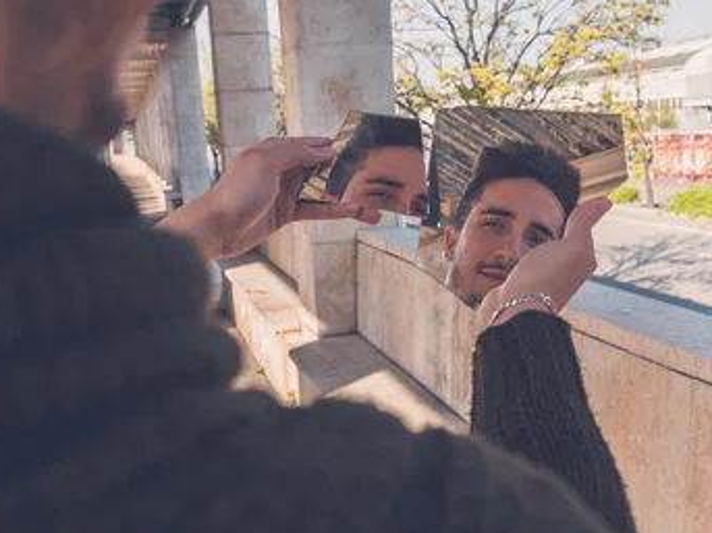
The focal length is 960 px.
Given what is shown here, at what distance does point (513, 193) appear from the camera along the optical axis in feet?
7.79

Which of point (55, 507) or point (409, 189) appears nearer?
point (55, 507)

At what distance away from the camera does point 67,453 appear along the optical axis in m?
0.53

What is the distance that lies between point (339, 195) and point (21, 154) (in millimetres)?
2184

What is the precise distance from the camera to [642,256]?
38.3 ft

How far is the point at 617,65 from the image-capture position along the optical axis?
28.2ft

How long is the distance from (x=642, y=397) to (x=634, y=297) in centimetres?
78

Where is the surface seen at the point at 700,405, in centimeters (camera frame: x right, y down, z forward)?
(125, 51, 343)

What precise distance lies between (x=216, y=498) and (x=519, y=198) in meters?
1.91

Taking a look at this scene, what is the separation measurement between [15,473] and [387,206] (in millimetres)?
2415

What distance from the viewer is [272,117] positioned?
1459 centimetres

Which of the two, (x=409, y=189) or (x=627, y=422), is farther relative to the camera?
(x=627, y=422)

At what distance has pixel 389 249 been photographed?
750 centimetres

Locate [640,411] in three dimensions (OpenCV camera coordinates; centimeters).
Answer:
(115, 59, 383)

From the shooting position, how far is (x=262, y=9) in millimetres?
14382

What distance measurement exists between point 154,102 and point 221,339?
129ft

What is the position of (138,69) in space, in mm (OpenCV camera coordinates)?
(-8182, -7404, 36851)

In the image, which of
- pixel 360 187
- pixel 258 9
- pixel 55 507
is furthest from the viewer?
pixel 258 9

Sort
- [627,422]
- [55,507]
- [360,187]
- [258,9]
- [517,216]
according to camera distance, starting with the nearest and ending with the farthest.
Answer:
[55,507] < [517,216] < [360,187] < [627,422] < [258,9]

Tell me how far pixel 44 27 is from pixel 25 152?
16 cm

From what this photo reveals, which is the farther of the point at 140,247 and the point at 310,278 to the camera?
the point at 310,278

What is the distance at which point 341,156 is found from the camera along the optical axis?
2.78 metres

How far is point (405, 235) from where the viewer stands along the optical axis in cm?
776
